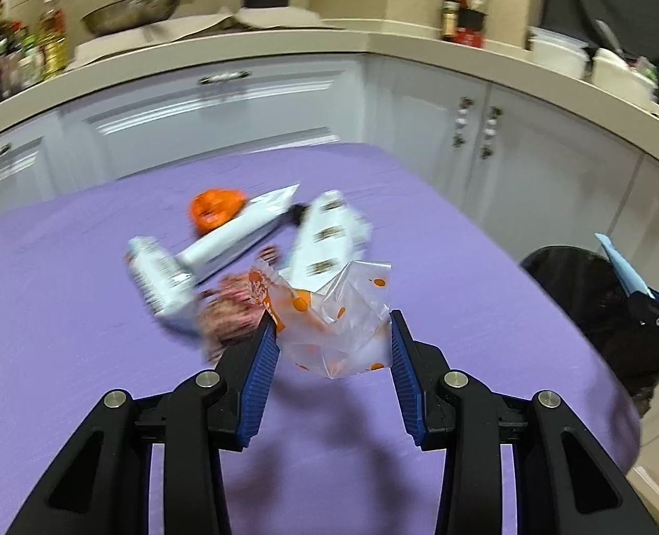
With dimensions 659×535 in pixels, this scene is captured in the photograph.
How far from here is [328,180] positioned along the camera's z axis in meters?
0.364

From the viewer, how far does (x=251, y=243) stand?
267mm

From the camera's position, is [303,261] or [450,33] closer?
[303,261]

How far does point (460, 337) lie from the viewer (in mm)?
205

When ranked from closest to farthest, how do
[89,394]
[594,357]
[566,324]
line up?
[89,394]
[594,357]
[566,324]

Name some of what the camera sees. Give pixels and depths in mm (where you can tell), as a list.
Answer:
- purple table (47,346)
- orange wad (217,208): 266 mm
- silver packet (327,237): 226 mm
- checked ribbon (230,315): 176 mm

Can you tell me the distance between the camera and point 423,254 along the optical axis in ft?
0.884

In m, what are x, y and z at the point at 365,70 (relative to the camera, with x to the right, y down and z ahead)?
(0.103, -0.560, 0.785)

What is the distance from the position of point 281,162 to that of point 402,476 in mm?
372

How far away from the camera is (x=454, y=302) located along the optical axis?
0.228 meters

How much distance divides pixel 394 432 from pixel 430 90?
2.386 feet

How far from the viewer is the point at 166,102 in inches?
22.64

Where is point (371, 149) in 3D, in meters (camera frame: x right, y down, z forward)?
(0.063, -0.175, 0.448)

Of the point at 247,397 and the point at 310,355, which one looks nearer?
the point at 247,397

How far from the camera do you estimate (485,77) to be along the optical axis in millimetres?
491

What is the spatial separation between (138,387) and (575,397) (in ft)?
0.956

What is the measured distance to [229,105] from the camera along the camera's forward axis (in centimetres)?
65.9

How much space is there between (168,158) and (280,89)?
1.065ft
